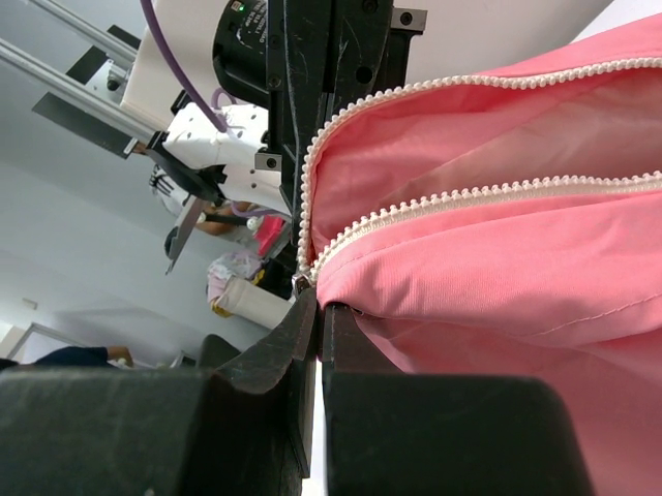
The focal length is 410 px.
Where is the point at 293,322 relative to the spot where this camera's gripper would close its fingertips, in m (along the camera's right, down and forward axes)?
(-0.006, 0.001, -0.043)

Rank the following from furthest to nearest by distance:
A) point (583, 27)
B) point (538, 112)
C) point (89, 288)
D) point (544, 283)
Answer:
point (89, 288) > point (583, 27) > point (538, 112) > point (544, 283)

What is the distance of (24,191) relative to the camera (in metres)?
2.385

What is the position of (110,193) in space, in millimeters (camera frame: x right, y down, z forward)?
(-1446, -323, 2534)

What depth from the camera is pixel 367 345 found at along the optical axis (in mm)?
91

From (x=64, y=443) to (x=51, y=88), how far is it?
0.930 m

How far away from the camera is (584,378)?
0.171 meters

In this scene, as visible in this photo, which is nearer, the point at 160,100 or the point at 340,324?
the point at 340,324

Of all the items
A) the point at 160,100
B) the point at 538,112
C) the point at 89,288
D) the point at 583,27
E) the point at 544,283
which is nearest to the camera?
the point at 544,283

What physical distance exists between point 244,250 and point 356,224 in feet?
7.238

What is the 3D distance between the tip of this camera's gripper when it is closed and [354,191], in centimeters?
4.2

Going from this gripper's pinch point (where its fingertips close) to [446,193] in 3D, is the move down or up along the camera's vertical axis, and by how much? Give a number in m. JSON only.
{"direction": "up", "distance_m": 0.037}

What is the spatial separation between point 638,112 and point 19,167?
3009mm

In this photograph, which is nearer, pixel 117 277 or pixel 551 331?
pixel 551 331

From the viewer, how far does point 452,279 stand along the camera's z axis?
126 millimetres

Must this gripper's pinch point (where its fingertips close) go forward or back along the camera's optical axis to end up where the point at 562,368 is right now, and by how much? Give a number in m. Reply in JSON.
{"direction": "forward", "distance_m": 0.022}

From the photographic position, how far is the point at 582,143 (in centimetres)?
14.9

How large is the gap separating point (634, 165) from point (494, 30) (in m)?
0.591

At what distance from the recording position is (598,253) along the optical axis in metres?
0.128

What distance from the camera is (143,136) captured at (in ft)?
2.554

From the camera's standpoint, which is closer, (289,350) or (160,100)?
(289,350)

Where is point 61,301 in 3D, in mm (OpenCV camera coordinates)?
(-1682, 340, 2425)

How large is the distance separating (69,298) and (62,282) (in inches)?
4.04

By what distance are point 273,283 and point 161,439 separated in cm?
201.9

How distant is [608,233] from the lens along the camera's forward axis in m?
0.130

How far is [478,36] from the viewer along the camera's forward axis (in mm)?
642

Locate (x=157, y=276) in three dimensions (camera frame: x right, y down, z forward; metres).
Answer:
(-1.181, 0.204, 2.618)
